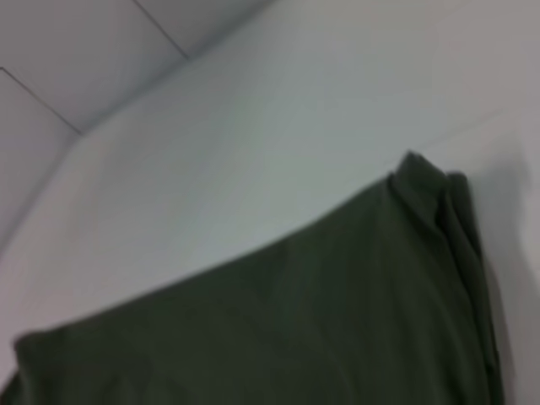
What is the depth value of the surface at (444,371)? 254 millimeters
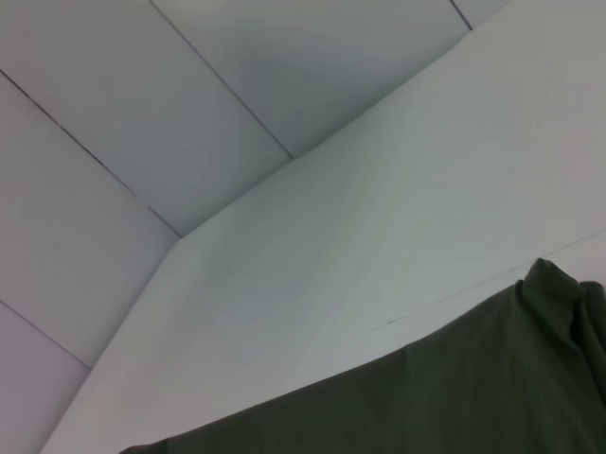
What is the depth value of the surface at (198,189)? 1244 millimeters
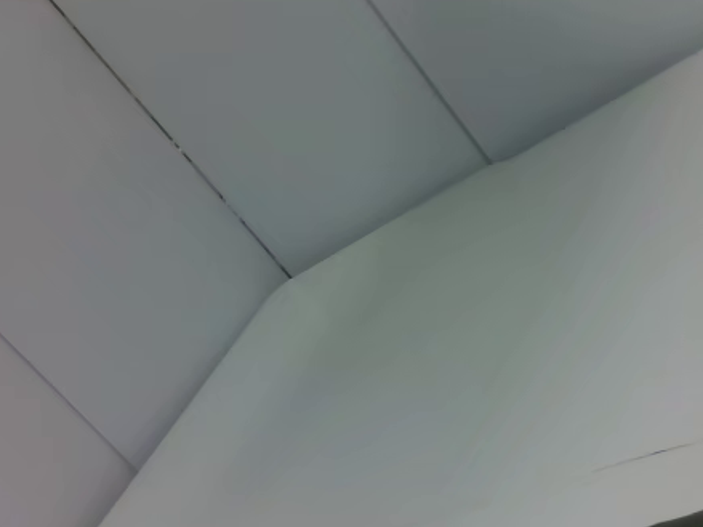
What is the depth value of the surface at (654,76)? 1010 millimeters
